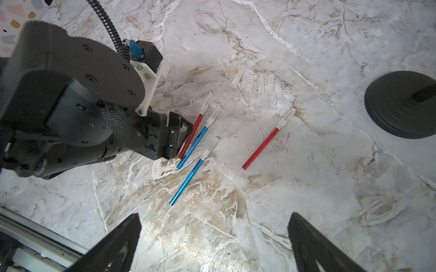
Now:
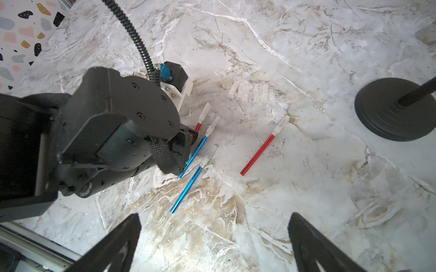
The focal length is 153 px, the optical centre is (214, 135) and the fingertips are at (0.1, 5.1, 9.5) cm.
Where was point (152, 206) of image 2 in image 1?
[150, 198]
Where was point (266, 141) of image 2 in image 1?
[270, 134]
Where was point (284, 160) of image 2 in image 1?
[288, 155]
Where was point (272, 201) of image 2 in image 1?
[274, 196]
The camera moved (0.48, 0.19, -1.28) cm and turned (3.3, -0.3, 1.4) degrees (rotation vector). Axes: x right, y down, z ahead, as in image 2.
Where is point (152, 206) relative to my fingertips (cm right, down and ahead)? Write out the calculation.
Same point in image 1: (150, 198)
Lens distortion: small
Corrected for the turn = (150, 198) rotated by (-3.3, 0.3, -1.4) degrees = (151, 210)
Shift in y = 210 − 206 = 4 px, too small to triangulate
Depth ≈ 29.7 cm
Right of the camera ≈ -12.2 cm
Down from the camera ≈ 13.0 cm
From the fingertips = (right, down, depth) − fingertips = (-12.2, 13.0, 29.7) − (0.1, 5.1, 9.5) = (-12.3, 7.9, 20.2) cm
If I closed now, would that point be between the fingertips? no
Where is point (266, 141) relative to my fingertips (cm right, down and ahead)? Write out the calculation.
Same point in image 1: (270, 134)
Lens distortion: small
Corrected for the turn = (270, 134) rotated by (-3.3, 0.3, -1.4) degrees = (271, 141)
Shift in x = 271 − 266 = 5 px, too small to triangulate
Depth ≈ 29.3 cm
Right of the camera = (x − centre x) × depth ÷ focal length = (266 − 214) × 29.3 ÷ 153 = 10.0 cm
Down from the camera = (y − centre y) × depth ÷ focal length = (141 − 135) × 29.3 ÷ 153 = 1.1 cm
From the fingertips = (right, down, depth) − fingertips = (10.0, 1.1, 29.3) − (0.1, 5.1, 9.5) = (9.9, -4.0, 19.8) cm
If I closed now, would that point be between the fingertips? no
